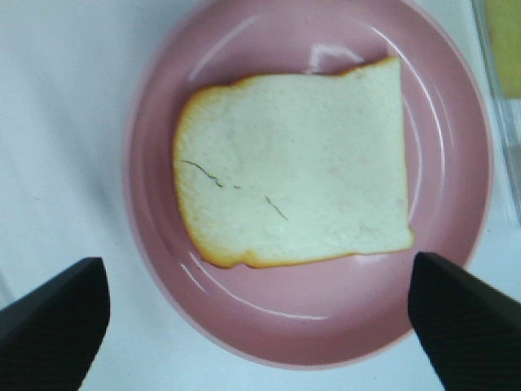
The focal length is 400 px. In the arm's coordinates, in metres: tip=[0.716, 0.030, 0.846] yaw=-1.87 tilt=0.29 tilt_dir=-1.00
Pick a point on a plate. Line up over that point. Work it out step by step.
Plate: at (330, 313)
Where the gripper would land: (222, 213)
Offset right in the picture ≈ 0.068 m
Offset up in the picture ≈ -0.068 m
Picture right, in the arm's axes = (cos(yaw), sin(yaw)) = (cos(-1.87), sin(-1.87)) = (-0.295, -0.956)
Picture up, in the arm's axes = (-sin(yaw), cos(yaw)) = (0.956, -0.295)
Move = offset right * picture right + offset up * picture up = 0.068 * (-0.295, -0.956) + (-0.068) * (0.956, -0.295) = (-0.085, -0.045) m
Target = tip + move = (0.716, 0.030) + (-0.085, -0.045) = (0.631, -0.015) m
Length of the move = sqrt((-0.085)^2 + (-0.045)^2) = 0.096 m
Lined up already (within 0.02 m)? 0.096 >= 0.02, so no
